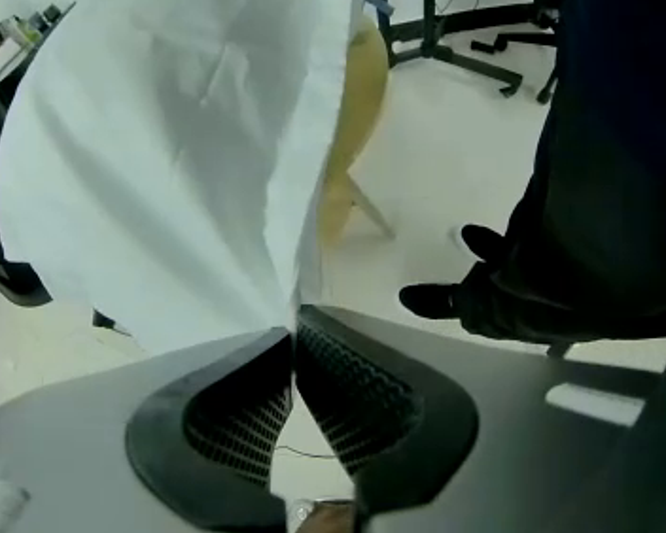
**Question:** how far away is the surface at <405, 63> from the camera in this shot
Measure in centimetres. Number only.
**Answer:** 110.1

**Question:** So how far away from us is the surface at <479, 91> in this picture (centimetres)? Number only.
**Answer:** 101.5

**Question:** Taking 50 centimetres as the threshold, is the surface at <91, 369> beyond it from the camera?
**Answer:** yes

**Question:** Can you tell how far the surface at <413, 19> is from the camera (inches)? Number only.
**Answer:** 41.3

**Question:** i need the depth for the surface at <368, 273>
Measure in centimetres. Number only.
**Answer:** 96.9

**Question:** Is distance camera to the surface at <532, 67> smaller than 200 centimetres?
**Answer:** yes

